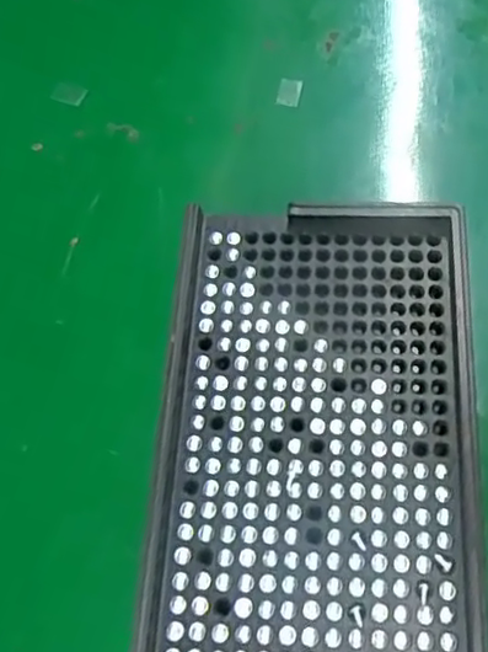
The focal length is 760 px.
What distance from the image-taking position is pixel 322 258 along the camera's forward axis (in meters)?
0.244

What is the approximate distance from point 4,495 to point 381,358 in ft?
0.406

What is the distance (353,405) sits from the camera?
0.754ft

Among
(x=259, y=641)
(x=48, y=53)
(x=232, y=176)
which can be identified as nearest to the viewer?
(x=259, y=641)

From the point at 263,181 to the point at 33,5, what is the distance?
134mm

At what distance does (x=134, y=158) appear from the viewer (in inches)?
11.12

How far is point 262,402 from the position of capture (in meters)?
0.234

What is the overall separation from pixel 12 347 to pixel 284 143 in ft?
0.386

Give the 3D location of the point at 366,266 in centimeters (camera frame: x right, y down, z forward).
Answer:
(4.0, -1.9, 24.1)

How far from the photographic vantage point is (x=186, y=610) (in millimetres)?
220

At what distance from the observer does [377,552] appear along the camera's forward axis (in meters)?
0.216

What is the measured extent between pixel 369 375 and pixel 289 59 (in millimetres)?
134

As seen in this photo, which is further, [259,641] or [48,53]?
[48,53]

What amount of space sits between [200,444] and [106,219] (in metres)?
0.093

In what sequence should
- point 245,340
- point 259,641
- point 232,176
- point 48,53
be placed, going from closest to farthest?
point 259,641
point 245,340
point 232,176
point 48,53

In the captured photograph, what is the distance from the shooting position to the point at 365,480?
0.223 metres

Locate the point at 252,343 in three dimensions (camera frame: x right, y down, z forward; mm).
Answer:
(3, 5, 240)

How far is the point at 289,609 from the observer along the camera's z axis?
0.216m

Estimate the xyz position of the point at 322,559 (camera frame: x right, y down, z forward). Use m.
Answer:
(0.022, 0.062, 0.218)

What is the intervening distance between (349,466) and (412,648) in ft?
0.156

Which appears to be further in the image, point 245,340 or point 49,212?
point 49,212

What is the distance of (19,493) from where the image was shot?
9.98 inches

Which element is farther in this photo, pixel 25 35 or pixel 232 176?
pixel 25 35
